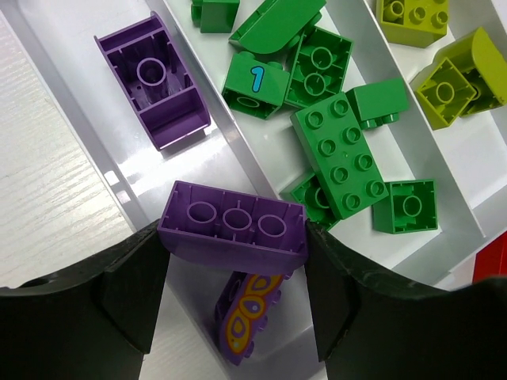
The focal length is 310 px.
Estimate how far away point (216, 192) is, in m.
0.14
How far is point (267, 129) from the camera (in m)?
0.20
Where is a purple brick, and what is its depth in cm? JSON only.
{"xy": [249, 294], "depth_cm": 16.3}
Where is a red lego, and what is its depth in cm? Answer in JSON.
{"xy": [492, 259], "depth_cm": 21.8}
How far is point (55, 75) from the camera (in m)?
0.16
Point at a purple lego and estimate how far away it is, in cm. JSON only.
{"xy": [143, 58], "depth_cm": 15.0}
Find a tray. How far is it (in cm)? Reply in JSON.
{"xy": [60, 57], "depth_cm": 17.3}
